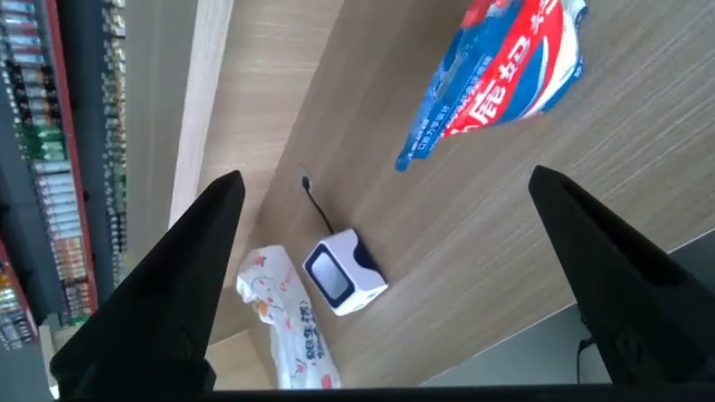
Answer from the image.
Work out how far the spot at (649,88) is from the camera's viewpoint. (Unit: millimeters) roughly 283mm
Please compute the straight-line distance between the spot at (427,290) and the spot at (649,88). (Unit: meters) roughly 0.322m
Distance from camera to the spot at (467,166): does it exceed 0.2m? yes
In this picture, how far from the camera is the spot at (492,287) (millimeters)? roughly 414mm
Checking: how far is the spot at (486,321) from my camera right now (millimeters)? roughly 425mm
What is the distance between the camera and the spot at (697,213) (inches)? roughly 10.8in
